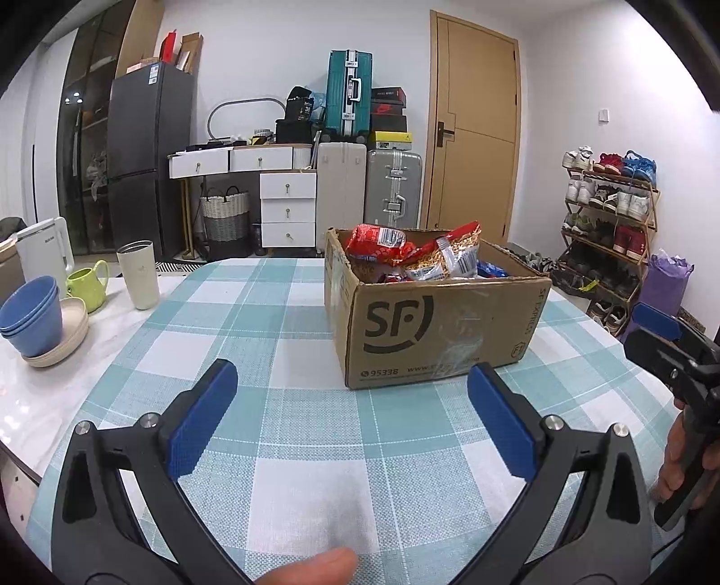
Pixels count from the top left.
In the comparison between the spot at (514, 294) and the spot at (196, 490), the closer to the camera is the spot at (196, 490).
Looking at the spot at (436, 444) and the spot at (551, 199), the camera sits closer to the spot at (436, 444).
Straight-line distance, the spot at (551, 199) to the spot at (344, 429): 302 cm.
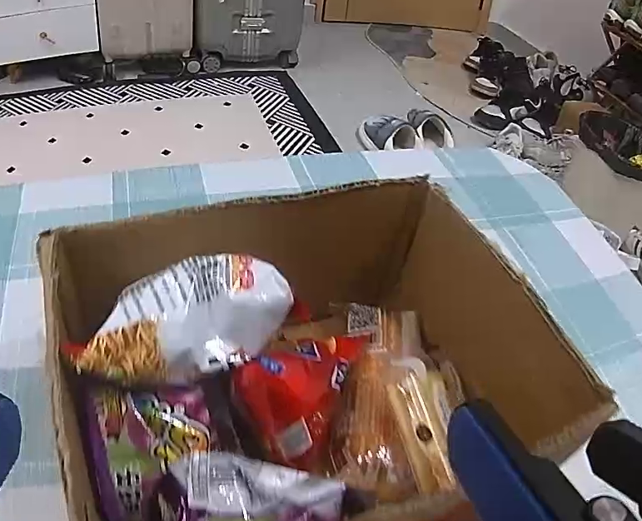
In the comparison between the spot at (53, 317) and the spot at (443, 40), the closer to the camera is the spot at (53, 317).
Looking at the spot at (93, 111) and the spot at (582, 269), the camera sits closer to the spot at (582, 269).
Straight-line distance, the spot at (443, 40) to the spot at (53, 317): 296 cm.
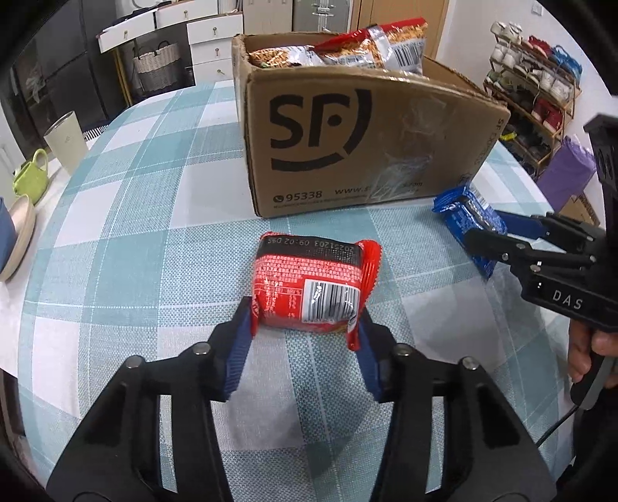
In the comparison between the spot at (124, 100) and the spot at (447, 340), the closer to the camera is the spot at (447, 340).
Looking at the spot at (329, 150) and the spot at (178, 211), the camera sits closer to the spot at (329, 150).
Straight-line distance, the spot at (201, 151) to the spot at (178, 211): 10 cm.
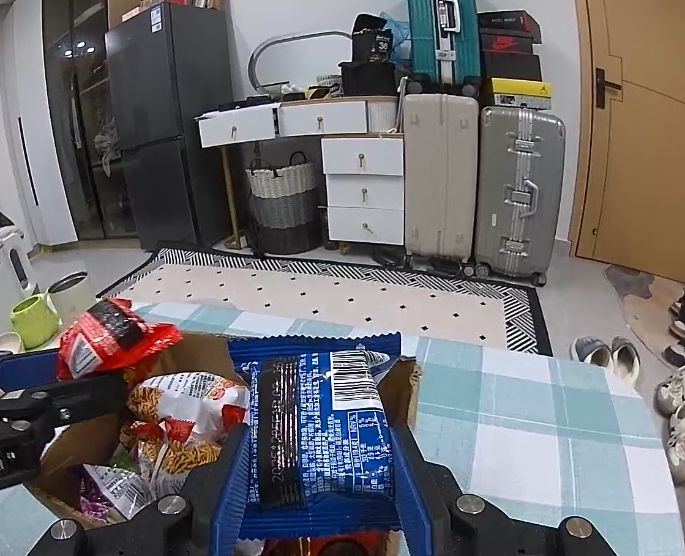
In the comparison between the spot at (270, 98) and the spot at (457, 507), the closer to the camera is the spot at (457, 507).
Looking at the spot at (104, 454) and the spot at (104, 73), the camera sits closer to the spot at (104, 454).
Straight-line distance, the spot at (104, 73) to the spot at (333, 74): 161 cm.
